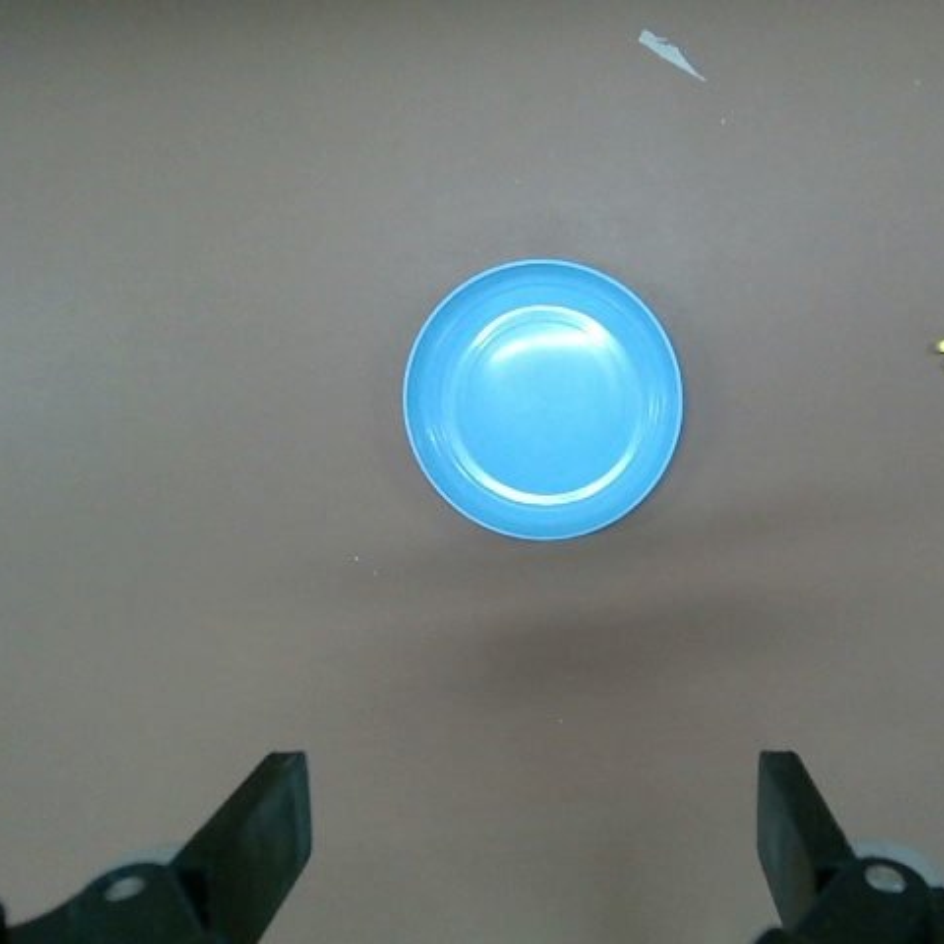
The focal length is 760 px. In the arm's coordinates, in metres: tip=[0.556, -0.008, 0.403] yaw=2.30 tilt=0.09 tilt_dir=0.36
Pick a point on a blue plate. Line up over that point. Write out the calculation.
Blue plate: at (541, 398)
Where the gripper would land: (588, 473)
Offset right in the picture ≈ -0.033 m
Offset up in the picture ≈ 0.055 m
Picture right, in the arm's axes = (cos(yaw), sin(yaw)) = (cos(2.30), sin(2.30)) = (-0.666, 0.746)
Picture up, in the arm's axes = (-sin(yaw), cos(yaw)) = (-0.746, -0.666)
Move = offset right · picture right + offset up · picture up = -0.033 · (-0.666, 0.746) + 0.055 · (-0.746, -0.666) = (-0.019, -0.061) m
New position = tip + move = (0.556, -0.008) + (-0.019, -0.061) = (0.537, -0.069) m
Distance to move = √((-0.019)² + (-0.061)²) = 0.064 m
Already lined up (within 0.02 m)? 0.064 ≥ 0.02, so no
